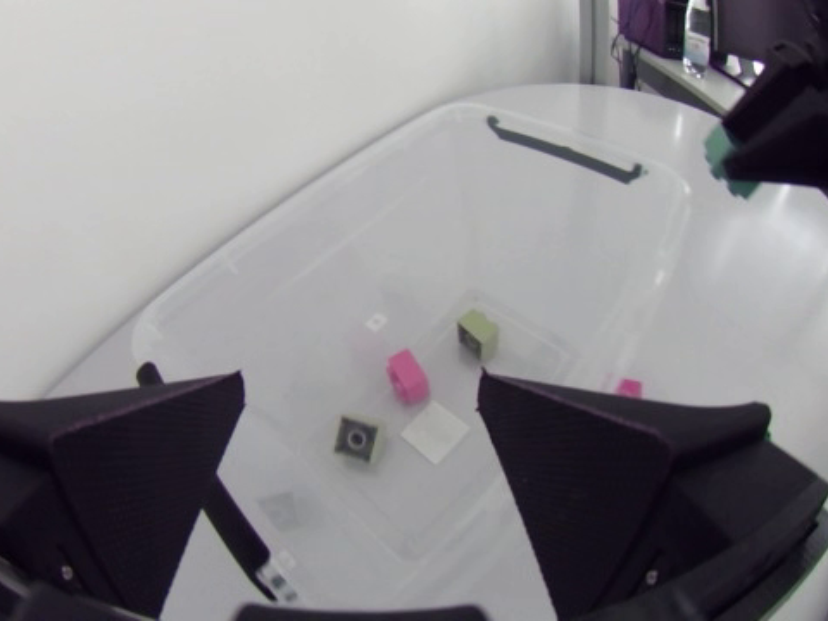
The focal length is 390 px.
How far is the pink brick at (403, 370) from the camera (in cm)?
31.3
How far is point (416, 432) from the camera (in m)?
0.288
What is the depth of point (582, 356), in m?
0.295
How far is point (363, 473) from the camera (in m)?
0.274
